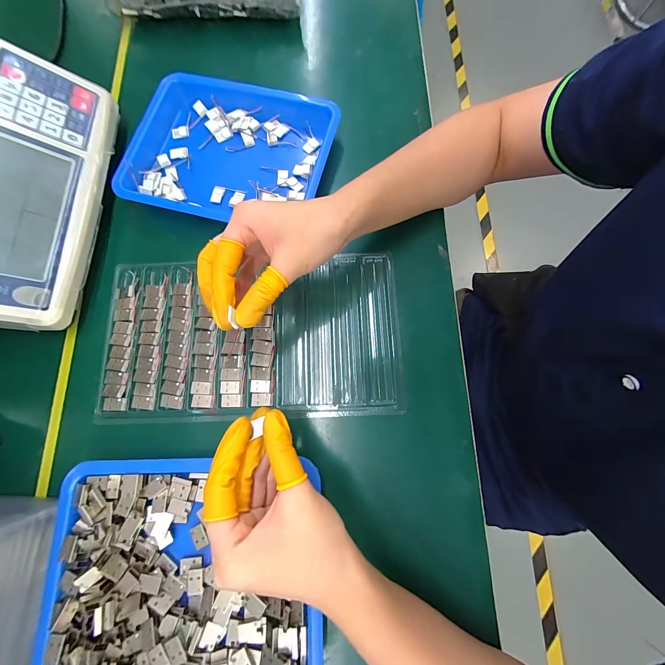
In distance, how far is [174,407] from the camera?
0.271m

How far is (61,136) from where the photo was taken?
11.42 inches

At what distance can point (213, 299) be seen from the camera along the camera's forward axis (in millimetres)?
203

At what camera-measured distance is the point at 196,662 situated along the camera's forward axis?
21.9 centimetres

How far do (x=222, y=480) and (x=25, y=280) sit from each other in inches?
10.37

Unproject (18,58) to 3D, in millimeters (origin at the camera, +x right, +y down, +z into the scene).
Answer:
(-302, -263, 278)

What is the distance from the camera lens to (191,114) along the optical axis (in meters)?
0.347

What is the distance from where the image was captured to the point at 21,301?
256 mm

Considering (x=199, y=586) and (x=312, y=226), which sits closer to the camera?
(x=312, y=226)

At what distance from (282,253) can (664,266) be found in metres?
0.249

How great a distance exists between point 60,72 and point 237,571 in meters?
0.474

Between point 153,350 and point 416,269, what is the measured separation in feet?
0.911

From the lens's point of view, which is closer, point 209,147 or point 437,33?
point 209,147

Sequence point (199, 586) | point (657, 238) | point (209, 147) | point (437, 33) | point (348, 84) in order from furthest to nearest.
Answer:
point (437, 33), point (348, 84), point (209, 147), point (199, 586), point (657, 238)

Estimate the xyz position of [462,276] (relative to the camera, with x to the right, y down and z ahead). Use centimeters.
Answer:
(50.1, -21.7, 111.8)

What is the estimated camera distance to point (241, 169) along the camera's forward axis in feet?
1.080

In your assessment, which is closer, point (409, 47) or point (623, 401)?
point (623, 401)

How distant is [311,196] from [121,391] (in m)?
0.278

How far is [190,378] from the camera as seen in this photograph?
0.911 ft

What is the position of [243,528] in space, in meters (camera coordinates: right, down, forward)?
(-0.051, 0.112, 0.165)

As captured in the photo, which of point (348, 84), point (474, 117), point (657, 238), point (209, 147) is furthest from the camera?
point (348, 84)

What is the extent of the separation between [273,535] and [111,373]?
224 mm

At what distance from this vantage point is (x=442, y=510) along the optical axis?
0.839 feet
